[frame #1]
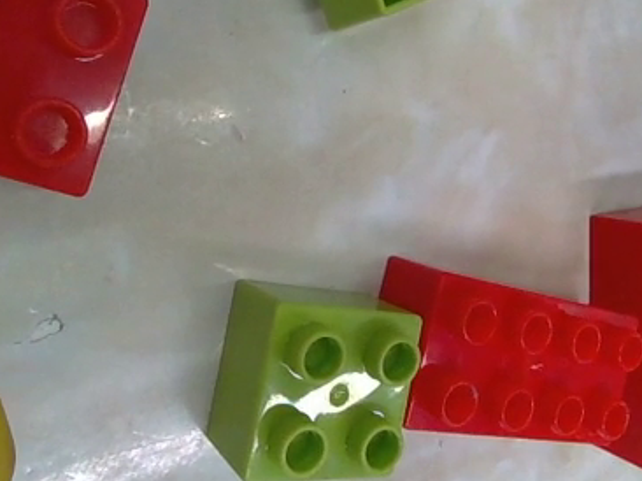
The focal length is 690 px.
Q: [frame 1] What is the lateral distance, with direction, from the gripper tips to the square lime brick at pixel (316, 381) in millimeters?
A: Left by 6 millimetres
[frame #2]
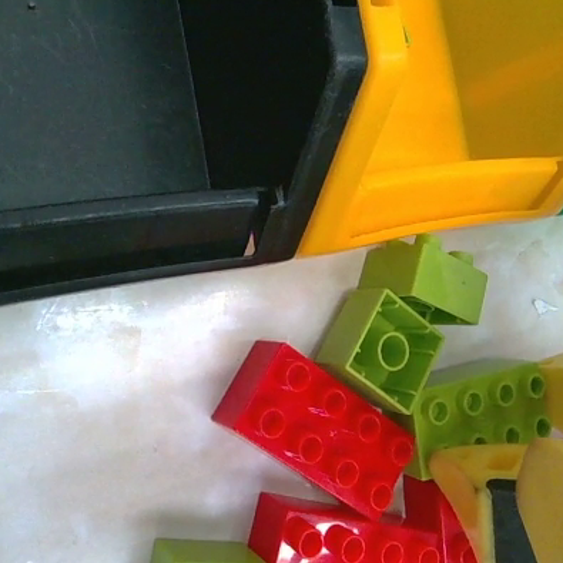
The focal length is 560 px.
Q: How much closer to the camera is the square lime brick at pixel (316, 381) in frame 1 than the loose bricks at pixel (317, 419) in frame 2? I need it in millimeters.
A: 65 millimetres
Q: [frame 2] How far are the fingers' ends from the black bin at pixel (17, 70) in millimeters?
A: ~135 millimetres
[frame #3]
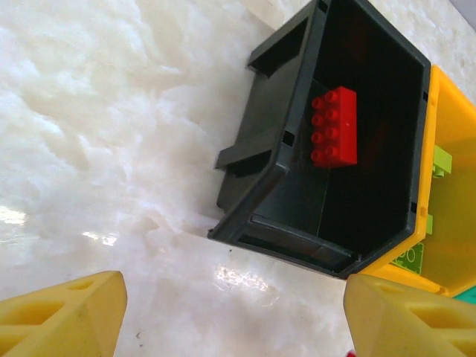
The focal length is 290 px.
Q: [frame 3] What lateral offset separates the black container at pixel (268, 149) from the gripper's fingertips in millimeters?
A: Right by 17 millimetres
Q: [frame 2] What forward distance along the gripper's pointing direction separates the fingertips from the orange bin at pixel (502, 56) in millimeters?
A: ~163 millimetres
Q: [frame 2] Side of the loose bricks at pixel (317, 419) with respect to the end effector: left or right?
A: Right
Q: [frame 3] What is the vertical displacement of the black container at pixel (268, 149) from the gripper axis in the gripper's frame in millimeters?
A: Up by 20 millimetres
